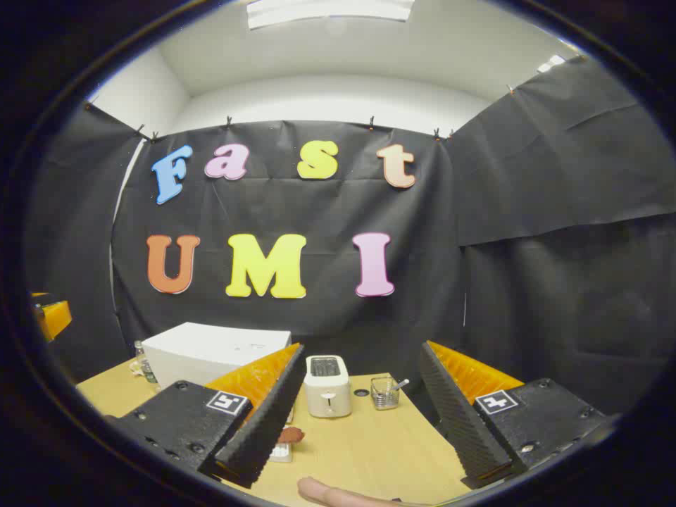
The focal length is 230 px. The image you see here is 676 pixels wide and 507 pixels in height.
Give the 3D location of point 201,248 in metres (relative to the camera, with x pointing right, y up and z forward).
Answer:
(-0.622, 0.027, 0.898)

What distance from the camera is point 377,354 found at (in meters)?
0.93

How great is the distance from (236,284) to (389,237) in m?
0.72

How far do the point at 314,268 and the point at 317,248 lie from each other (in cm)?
10.1

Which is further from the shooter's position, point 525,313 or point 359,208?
point 359,208

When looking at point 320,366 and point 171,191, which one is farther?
point 171,191

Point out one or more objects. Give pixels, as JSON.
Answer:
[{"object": "table", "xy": [367, 451]}]

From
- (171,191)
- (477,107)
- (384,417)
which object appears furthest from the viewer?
(477,107)

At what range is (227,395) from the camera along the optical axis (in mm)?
70

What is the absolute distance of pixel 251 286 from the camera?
3.030ft

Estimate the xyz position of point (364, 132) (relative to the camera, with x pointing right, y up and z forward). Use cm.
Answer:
(13.2, 75.9, 107.4)

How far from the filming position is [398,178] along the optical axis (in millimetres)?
1031

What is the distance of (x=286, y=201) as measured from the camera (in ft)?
3.26

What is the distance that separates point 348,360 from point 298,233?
26.83 inches

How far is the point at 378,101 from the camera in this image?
1.23 m

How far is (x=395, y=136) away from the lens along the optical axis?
3.550 feet

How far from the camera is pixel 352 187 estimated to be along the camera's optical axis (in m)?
1.02

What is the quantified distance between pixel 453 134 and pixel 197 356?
5.159ft
